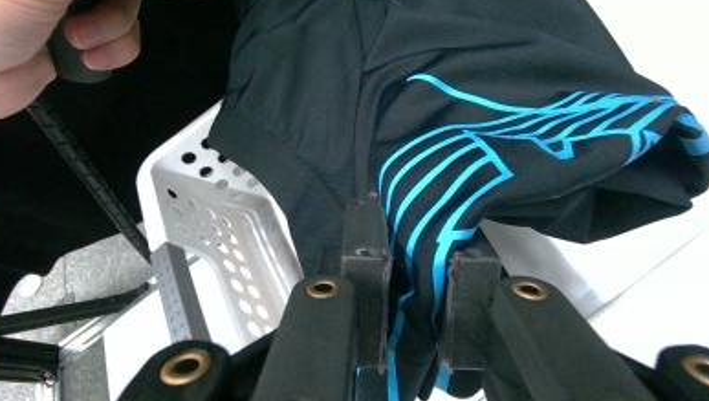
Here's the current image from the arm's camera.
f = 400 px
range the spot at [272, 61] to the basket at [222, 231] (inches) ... 5.3
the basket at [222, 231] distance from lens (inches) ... 10.0
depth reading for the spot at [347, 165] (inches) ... 4.6
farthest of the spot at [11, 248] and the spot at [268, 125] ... spot at [11, 248]
